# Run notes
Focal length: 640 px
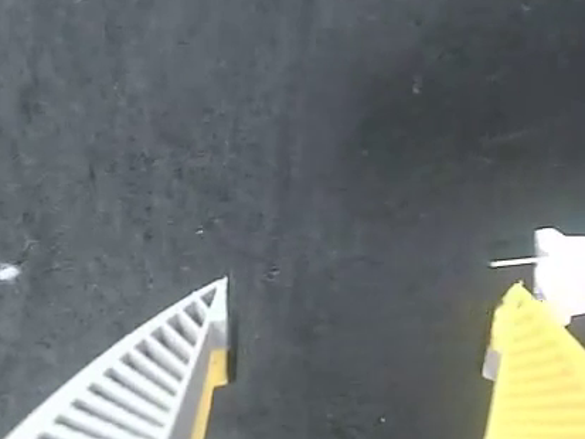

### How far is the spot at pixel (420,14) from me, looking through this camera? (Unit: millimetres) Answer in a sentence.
The camera sees the spot at pixel (420,14) at a depth of 147 mm.

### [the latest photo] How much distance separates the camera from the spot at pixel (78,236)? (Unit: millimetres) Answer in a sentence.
Relative to the camera, the spot at pixel (78,236) sits at a depth of 164 mm.

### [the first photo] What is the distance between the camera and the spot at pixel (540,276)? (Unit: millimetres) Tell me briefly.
The depth of the spot at pixel (540,276) is 164 mm.

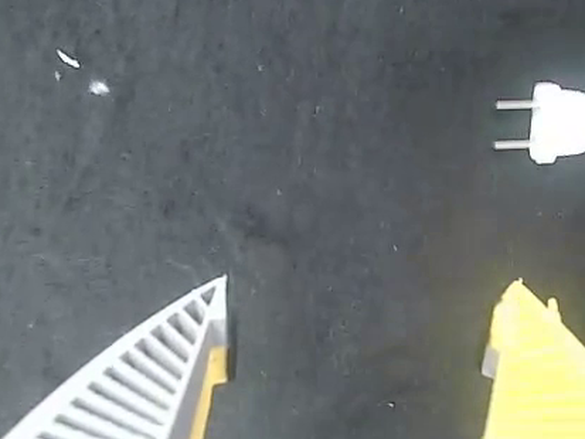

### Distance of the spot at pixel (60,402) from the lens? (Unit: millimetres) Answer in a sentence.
Along the camera's viewing axis, the spot at pixel (60,402) is 94 mm out.

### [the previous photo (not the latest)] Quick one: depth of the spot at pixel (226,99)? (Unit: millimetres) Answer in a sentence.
The photo places the spot at pixel (226,99) at a depth of 153 mm.

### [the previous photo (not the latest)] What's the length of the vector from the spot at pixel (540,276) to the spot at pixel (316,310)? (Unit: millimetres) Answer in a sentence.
The estimated distance from the spot at pixel (316,310) to the spot at pixel (540,276) is 58 mm.

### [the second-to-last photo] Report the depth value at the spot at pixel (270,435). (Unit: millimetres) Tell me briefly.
The depth of the spot at pixel (270,435) is 180 mm.

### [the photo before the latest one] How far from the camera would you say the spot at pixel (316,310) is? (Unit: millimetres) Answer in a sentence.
The spot at pixel (316,310) appears at a camera distance of 168 mm.

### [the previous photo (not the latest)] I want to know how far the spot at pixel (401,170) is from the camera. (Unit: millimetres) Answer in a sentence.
Seen from the camera, the spot at pixel (401,170) lies at a depth of 157 mm.

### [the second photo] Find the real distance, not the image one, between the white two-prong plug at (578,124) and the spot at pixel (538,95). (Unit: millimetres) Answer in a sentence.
From the white two-prong plug at (578,124) to the spot at pixel (538,95) it is 16 mm.

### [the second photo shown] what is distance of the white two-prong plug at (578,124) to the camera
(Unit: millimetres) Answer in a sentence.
From where the picture was taken, the white two-prong plug at (578,124) is about 202 mm away.

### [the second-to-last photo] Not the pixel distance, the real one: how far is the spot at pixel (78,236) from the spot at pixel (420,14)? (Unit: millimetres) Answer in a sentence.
The distance separating the spot at pixel (78,236) and the spot at pixel (420,14) is roughly 99 mm.

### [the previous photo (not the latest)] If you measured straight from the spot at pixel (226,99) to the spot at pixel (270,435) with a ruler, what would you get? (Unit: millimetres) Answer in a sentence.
The real-world distance between the spot at pixel (226,99) and the spot at pixel (270,435) is approximately 92 mm.

